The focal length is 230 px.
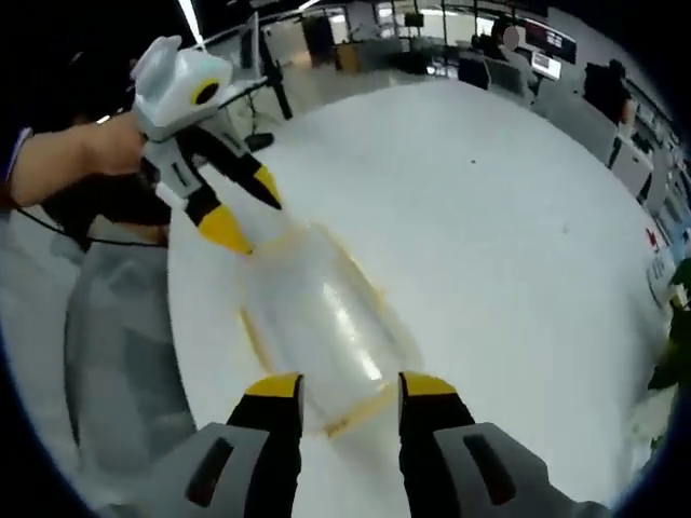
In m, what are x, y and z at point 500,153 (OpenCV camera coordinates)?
(0.316, -0.233, 0.357)

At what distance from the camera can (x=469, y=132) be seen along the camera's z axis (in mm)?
410

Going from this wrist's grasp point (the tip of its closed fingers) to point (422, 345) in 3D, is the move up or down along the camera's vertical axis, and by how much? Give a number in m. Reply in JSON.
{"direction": "down", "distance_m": 0.026}

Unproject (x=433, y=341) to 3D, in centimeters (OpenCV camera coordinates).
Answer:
(8.6, 7.7, 21.2)

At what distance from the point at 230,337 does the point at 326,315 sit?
128 millimetres

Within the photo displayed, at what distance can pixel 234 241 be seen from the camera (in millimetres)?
172

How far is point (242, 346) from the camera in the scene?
240 millimetres

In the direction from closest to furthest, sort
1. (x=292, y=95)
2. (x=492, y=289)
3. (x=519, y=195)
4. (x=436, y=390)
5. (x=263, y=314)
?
(x=436, y=390)
(x=492, y=289)
(x=263, y=314)
(x=519, y=195)
(x=292, y=95)

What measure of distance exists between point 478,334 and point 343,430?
6.64 inches

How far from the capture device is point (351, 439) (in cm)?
17.4

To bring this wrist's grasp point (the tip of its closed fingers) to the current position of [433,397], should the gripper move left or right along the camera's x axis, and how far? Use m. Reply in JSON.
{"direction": "right", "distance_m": 0.023}

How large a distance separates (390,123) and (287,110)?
20.55 inches

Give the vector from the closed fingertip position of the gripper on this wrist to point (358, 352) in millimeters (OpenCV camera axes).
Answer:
(-1, 33, 92)

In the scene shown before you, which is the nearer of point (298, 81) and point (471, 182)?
point (471, 182)

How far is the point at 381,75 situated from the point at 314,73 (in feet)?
5.373

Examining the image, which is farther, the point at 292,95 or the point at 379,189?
the point at 292,95

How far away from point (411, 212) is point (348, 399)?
24.8 centimetres

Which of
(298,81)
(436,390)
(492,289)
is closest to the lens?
(436,390)

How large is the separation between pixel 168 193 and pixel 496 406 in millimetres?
352

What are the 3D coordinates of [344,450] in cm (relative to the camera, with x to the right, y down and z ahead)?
(-0.4, 18.0, 16.8)

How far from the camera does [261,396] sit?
0.251 feet

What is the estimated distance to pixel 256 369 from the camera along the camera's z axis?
8.80 inches

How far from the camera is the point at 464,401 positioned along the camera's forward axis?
0.569 ft

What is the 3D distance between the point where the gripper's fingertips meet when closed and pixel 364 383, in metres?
0.096

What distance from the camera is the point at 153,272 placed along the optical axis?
31.9 cm

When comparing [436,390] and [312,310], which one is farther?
[312,310]

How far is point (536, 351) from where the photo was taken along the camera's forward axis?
17.8cm
